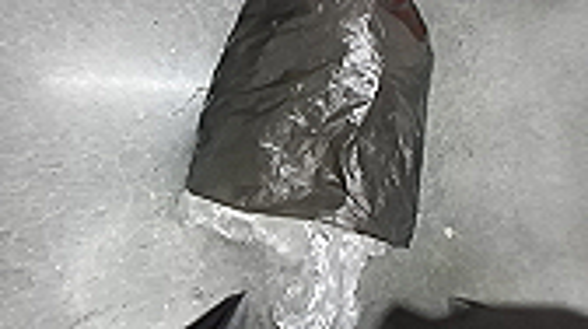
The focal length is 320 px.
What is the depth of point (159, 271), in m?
0.45
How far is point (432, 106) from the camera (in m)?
0.67
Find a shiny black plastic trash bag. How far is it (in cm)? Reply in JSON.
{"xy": [309, 152], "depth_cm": 30.7}
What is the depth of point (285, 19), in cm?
32.9
